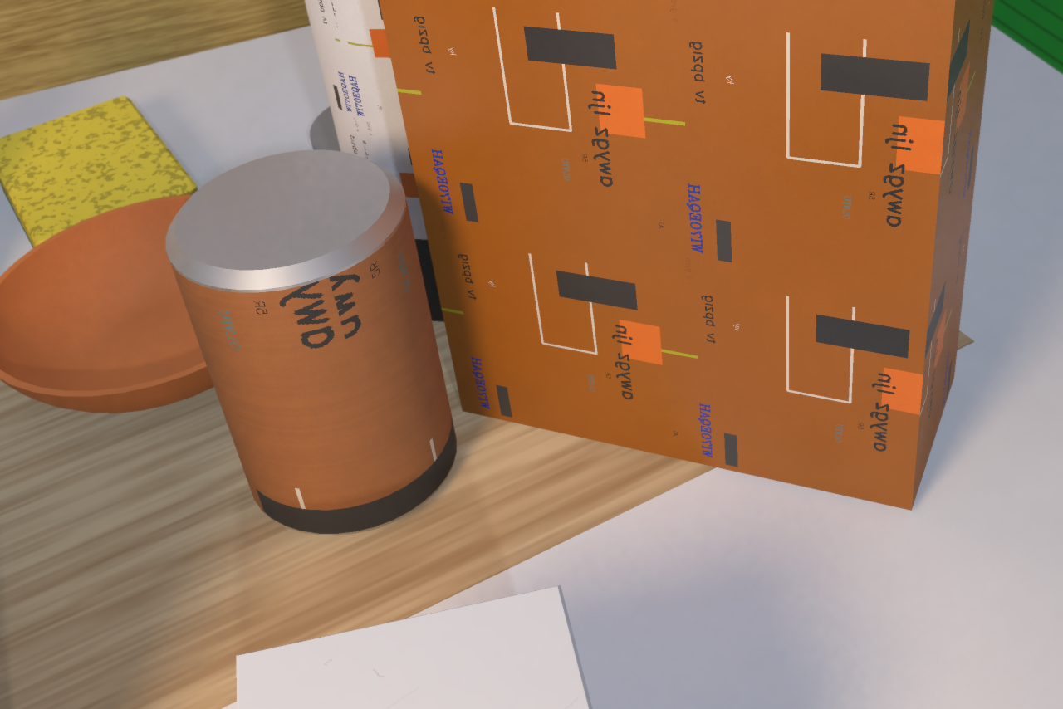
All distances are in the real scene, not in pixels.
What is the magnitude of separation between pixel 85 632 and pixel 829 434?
0.806 feet

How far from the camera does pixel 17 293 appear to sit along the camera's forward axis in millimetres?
540

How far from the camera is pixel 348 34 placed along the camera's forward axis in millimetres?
462

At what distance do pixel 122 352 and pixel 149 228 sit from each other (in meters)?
0.064

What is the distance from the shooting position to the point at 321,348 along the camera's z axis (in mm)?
394

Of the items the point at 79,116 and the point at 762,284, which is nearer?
the point at 762,284

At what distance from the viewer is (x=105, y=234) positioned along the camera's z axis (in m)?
0.567

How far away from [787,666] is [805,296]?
0.353 feet

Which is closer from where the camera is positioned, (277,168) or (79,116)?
(277,168)

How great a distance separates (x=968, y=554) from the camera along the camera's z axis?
1.347ft

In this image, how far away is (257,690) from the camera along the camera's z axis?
290 millimetres

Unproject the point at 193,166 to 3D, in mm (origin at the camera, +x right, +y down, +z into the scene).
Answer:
(-166, -93, 658)

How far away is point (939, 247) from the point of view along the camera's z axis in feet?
1.220

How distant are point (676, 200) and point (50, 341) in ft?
0.928

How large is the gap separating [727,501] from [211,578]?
17.2 cm

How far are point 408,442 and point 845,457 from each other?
0.458 feet

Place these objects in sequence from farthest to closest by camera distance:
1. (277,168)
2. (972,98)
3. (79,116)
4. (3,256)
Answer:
(79,116)
(3,256)
(277,168)
(972,98)

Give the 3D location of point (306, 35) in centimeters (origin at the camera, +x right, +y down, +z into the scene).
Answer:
(-12.8, -18.2, 76.0)

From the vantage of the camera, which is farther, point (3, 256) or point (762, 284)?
point (3, 256)

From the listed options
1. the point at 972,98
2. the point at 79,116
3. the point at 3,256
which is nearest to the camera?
the point at 972,98

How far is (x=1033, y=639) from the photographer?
0.384 metres

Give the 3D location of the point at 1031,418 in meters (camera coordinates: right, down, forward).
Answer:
(0.170, 0.022, 0.453)

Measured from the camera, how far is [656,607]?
40.9cm
